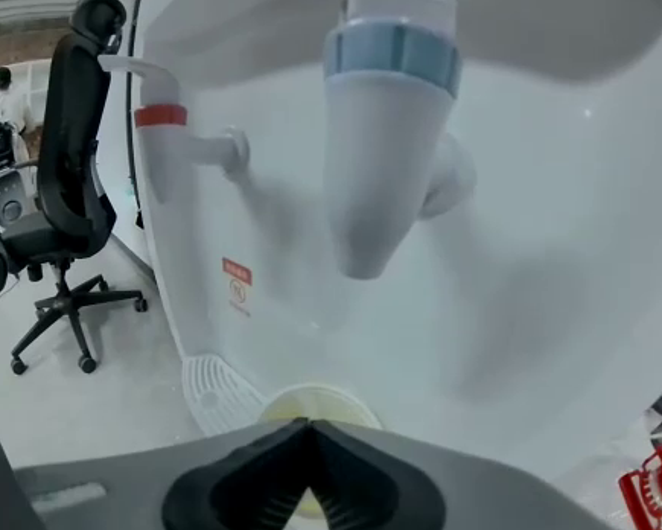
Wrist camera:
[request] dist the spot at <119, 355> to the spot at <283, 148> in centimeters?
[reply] roughly 108.2 centimeters
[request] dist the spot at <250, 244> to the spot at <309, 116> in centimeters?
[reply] roughly 8.2 centimeters
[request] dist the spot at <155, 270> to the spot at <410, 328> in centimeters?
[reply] roughly 21.8 centimeters
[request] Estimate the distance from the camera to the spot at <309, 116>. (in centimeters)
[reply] roughly 9.8 centimeters
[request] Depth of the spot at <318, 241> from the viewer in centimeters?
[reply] roughly 11.4 centimeters
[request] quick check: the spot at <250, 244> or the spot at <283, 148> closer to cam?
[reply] the spot at <283, 148>
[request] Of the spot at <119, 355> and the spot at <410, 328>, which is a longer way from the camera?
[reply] the spot at <119, 355>
